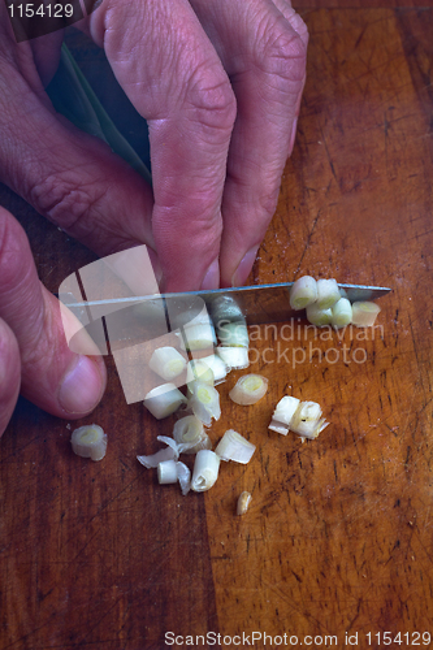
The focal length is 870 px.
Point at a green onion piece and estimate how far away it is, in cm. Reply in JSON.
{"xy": [164, 401], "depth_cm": 24.8}
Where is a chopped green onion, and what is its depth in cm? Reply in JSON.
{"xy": [204, 402], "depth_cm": 24.7}
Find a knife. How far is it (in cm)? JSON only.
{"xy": [242, 298], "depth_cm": 25.7}
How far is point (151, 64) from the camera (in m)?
0.224
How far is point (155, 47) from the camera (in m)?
0.223
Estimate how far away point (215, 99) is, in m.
0.229
